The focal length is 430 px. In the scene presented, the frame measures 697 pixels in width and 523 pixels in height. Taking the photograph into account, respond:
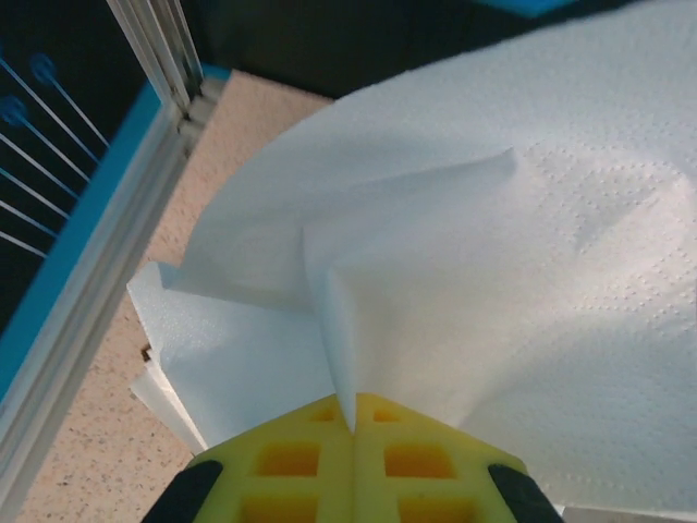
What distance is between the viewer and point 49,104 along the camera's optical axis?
0.305 metres

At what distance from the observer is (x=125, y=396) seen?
0.313 meters

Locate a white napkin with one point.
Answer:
(489, 272)

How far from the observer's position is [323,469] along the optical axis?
0.062m

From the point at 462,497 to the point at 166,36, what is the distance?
42.4 cm

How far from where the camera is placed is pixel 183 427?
24.8 cm

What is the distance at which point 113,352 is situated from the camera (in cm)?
32.2

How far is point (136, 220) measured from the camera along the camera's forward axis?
38.2 cm

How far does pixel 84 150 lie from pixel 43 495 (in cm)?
26.3

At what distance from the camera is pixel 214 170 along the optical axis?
0.375 meters

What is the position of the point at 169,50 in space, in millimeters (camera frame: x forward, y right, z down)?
(380, -162, -190)

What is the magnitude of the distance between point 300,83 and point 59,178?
0.223 meters

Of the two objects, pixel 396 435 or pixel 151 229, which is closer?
pixel 396 435

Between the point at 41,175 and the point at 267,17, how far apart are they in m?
0.216

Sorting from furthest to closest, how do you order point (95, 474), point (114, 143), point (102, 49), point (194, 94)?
point (194, 94) > point (114, 143) > point (102, 49) > point (95, 474)

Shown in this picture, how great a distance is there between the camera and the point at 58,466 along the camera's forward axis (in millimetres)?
296

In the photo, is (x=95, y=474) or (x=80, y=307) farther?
(x=80, y=307)

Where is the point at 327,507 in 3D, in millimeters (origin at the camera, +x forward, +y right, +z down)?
(53, -3, 31)
